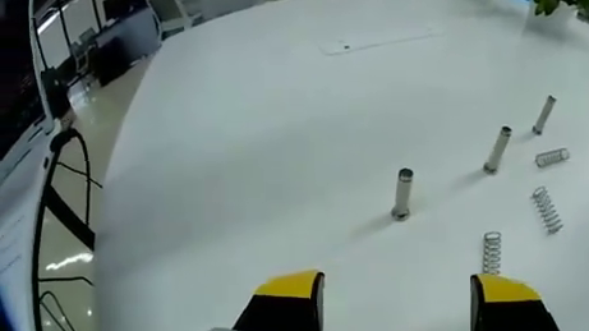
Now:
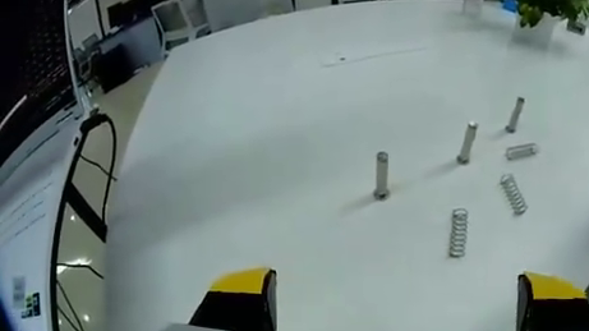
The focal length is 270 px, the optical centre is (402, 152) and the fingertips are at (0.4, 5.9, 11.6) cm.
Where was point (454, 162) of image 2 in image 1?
[480, 172]
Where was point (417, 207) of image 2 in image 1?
[441, 228]
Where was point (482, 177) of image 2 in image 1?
[511, 188]
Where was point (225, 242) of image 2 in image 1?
[223, 267]
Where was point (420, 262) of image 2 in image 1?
[449, 291]
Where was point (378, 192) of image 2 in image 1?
[397, 211]
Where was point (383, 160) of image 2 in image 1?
[407, 179]
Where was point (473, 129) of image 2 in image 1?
[506, 135]
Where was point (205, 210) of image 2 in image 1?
[199, 227]
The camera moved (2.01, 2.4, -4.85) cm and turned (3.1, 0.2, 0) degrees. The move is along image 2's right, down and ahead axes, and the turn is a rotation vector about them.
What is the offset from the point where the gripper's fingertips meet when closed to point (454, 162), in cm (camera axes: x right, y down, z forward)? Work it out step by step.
Same point in image 1: (480, 172)
Lens distortion: too large to triangulate
Estimated depth ≈ 33.8 cm
Right of the camera = (x - centre x) · depth / focal length = (454 - 402) · 33.8 / 270 = 6.5 cm
Down from the camera = (y - centre y) · depth / focal length = (162 - 152) · 33.8 / 270 = 1.3 cm
Offset = (right, down, depth) - fingertips = (6.5, 1.3, 33.8) - (0.4, 5.9, 11.6) = (6.1, -4.6, 22.2) cm
Between the fingers? no
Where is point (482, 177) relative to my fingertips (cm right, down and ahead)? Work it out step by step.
Same point in image 1: (511, 188)
Lens distortion: too large to triangulate
Estimated depth ≈ 32.2 cm
Right of the camera ≈ 9.8 cm
Down from the camera ≈ 3.0 cm
Offset = (right, down, depth) - fingertips = (9.8, 3.0, 32.2) - (0.4, 5.9, 11.6) = (9.4, -2.9, 20.6) cm
Between the fingers? no
